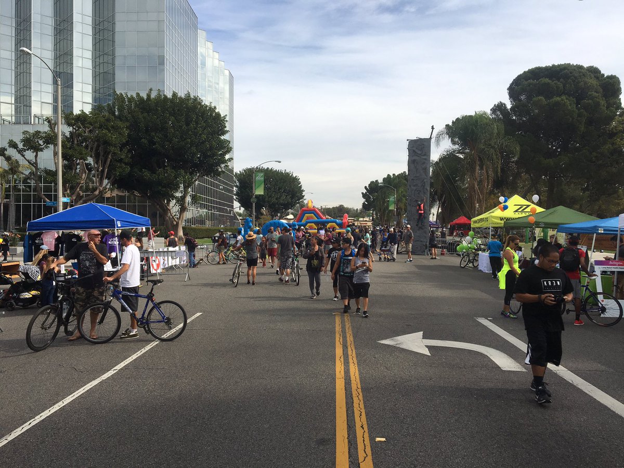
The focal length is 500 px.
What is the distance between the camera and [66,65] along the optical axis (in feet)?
170

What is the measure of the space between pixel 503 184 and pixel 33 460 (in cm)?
5077

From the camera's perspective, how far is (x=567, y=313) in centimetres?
1089

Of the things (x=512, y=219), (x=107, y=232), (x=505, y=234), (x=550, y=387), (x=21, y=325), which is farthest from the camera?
(x=505, y=234)

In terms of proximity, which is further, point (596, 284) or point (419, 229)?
point (419, 229)

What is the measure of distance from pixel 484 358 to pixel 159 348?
15.5 feet

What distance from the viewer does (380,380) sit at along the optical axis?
19.4 feet

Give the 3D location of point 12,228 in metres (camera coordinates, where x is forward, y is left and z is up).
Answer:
(49.00, 29.33, 0.53)

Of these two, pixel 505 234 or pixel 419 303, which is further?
pixel 505 234

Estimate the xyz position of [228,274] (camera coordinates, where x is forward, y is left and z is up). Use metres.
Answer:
(19.28, 3.21, -1.55)

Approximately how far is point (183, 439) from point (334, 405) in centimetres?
155

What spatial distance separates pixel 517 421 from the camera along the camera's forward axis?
15.3 feet

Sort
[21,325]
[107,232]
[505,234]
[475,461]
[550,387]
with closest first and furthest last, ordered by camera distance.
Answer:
[475,461] < [550,387] < [21,325] < [107,232] < [505,234]

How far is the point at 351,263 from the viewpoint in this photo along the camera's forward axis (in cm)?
1042

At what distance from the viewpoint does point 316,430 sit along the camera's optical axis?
14.4ft

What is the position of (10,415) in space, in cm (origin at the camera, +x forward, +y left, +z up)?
(483, 291, -175)

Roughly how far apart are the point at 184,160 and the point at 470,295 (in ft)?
95.9

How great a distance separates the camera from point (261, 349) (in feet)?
24.2

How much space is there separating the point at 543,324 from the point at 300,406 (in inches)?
107

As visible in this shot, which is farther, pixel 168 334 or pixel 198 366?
pixel 168 334

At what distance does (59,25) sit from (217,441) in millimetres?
60581

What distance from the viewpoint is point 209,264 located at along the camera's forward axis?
24.3m

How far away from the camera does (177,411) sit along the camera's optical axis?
486 cm
